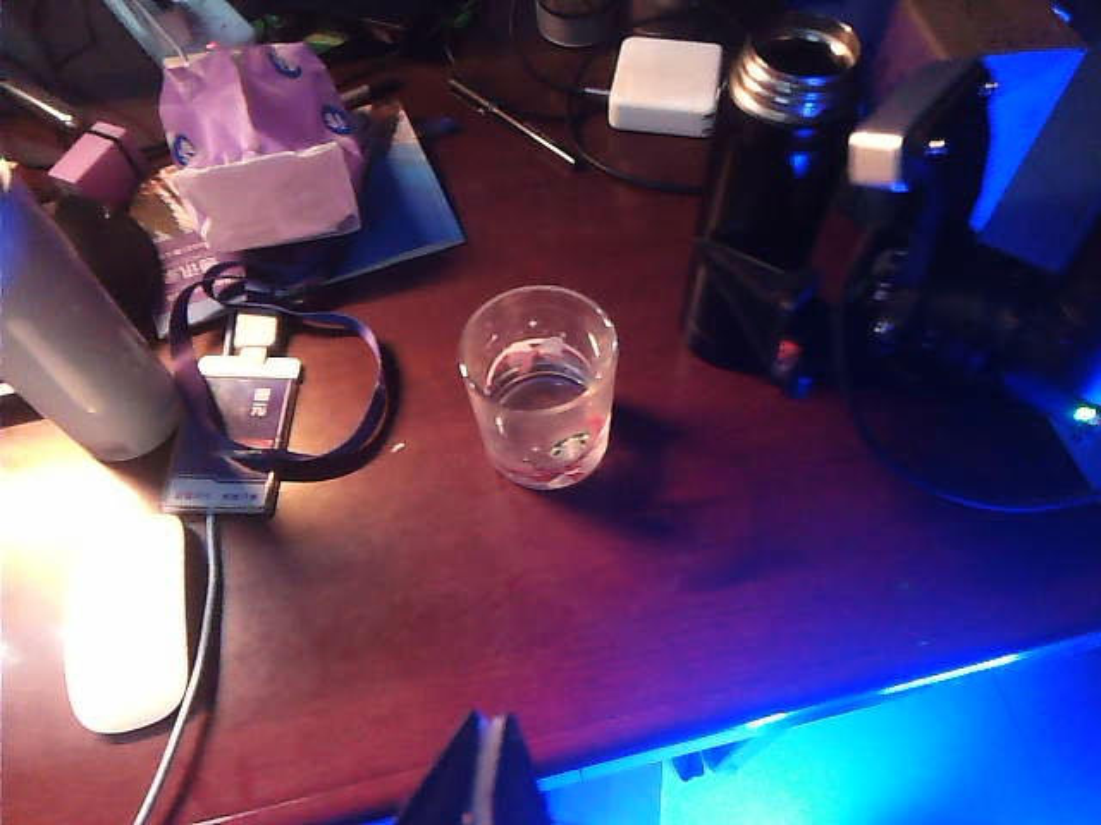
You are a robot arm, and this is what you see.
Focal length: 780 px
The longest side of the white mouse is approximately 10 cm.
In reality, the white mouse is 6 cm wide.
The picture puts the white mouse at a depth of 40 cm.
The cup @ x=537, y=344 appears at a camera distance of 43 cm.
